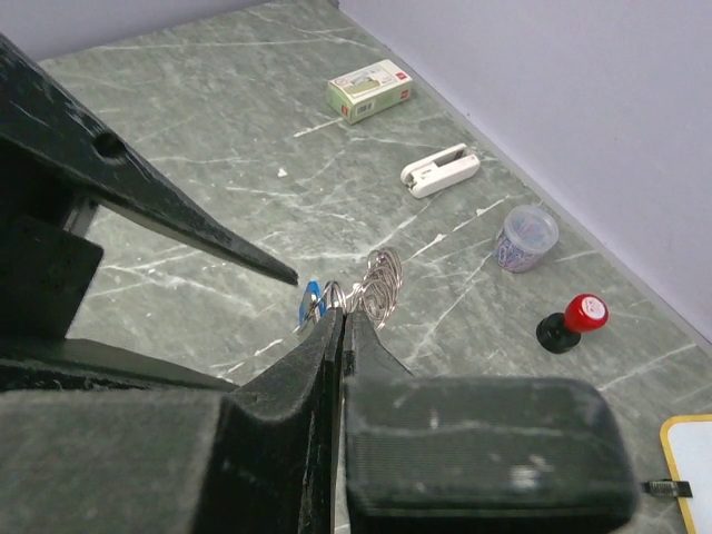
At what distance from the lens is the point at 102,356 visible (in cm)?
14.2

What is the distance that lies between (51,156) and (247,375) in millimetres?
325

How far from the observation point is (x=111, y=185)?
4.99 inches

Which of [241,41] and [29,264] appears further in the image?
[241,41]

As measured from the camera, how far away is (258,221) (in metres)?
0.496

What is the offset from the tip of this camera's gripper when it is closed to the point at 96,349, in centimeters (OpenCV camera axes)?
(-8.9, 1.3, -0.1)

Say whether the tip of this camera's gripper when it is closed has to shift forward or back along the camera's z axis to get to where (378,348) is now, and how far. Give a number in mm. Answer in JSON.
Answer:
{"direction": "back", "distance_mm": 46}

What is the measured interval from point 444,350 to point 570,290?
0.181 metres

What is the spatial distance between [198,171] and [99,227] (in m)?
0.124

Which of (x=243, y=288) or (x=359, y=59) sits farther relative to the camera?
(x=359, y=59)

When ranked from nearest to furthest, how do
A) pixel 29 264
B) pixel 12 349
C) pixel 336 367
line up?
1. pixel 336 367
2. pixel 12 349
3. pixel 29 264

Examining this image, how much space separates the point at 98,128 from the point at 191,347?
32.6 centimetres

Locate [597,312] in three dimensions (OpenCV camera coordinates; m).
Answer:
(0.222, 0.046, 0.414)

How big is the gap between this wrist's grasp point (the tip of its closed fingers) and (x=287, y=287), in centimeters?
32.1

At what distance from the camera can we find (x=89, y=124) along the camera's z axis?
4.77 inches

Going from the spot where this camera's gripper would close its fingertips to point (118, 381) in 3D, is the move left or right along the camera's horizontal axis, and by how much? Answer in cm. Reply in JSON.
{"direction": "left", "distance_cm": 7.3}

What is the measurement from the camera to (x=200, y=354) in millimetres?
413

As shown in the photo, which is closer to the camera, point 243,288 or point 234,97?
point 243,288

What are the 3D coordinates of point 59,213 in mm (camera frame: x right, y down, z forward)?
(-106, -18, 150)

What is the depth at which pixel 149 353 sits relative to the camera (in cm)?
40.5

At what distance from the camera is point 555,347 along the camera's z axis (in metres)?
0.460

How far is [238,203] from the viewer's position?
0.506 meters

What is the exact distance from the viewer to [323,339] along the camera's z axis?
4.31 inches

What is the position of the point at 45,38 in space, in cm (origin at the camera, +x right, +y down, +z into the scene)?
(-42.5, -30.0, 57.6)

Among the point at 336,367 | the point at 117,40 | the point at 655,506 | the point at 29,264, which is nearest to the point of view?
the point at 336,367

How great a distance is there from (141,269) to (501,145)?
0.495 m

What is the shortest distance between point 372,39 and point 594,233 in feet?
1.493
